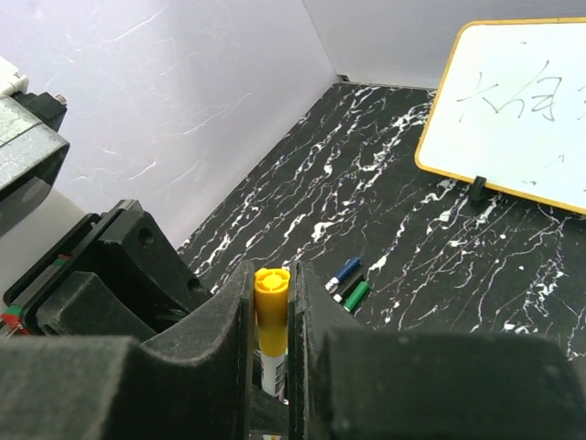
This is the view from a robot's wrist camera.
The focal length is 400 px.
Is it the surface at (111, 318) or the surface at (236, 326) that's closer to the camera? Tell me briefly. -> The surface at (236, 326) is in front.
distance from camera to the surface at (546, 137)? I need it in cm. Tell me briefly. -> The depth is 45.9 cm.
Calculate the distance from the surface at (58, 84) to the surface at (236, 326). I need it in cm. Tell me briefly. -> Roughly 65.4 cm.
